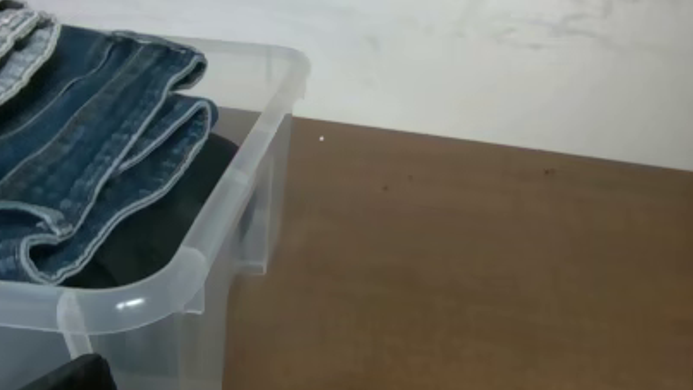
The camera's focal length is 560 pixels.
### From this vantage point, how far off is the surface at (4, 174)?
257 mm

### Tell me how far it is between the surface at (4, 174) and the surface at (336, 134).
383 mm

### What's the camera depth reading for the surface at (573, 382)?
327 mm

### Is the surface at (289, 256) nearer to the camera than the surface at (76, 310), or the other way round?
the surface at (76, 310)

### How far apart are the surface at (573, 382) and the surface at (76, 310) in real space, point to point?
278 mm

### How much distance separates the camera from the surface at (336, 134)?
609 mm

